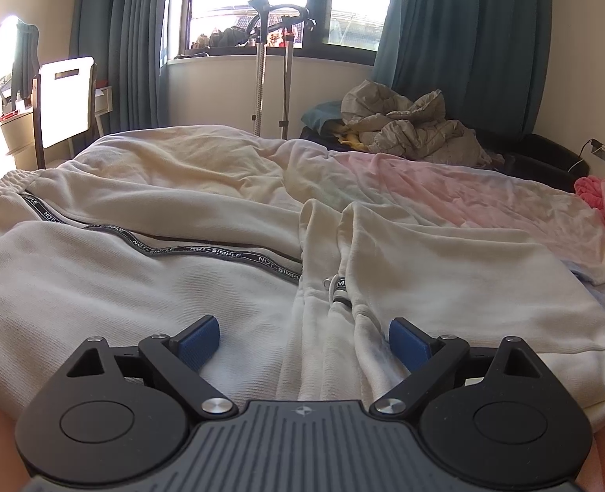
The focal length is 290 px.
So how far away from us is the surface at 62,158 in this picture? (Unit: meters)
It's 1.250 meters away.

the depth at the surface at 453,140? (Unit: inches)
Approximately 43.5 inches.

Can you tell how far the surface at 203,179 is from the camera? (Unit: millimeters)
About 352 millimeters.

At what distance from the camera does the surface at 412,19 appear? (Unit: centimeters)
115.3 centimeters, roughly.

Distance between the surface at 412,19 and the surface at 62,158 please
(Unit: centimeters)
They're about 211.5 centimeters apart.

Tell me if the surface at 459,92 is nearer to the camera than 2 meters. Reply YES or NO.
YES.

